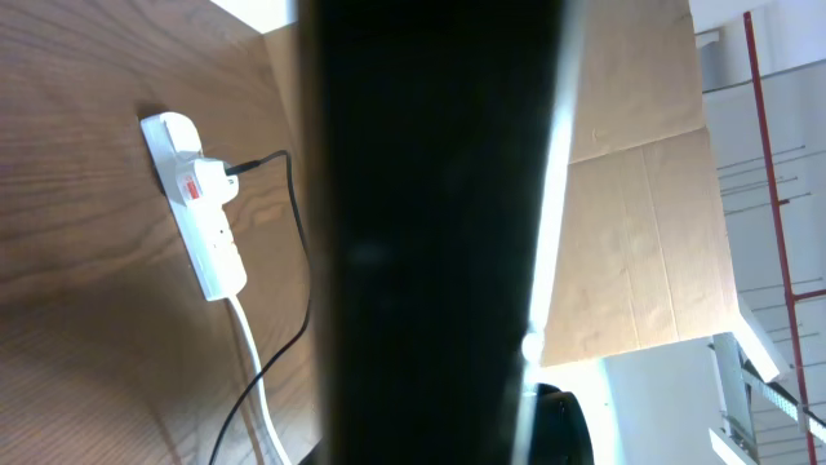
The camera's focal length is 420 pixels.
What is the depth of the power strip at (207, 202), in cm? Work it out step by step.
Actual span ≈ 20.1 cm
Edge pixels: (174, 113), (240, 289)
Span in pixels = sqrt((240 - 174)^2 + (289 - 113)^2) = 188 px
Depth = focal length * actual span / span in pixels = 420 * 20.1 / 188 = 44.9 cm
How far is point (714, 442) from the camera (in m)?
3.385
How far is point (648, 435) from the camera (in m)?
3.485
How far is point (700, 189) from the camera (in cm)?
77.2
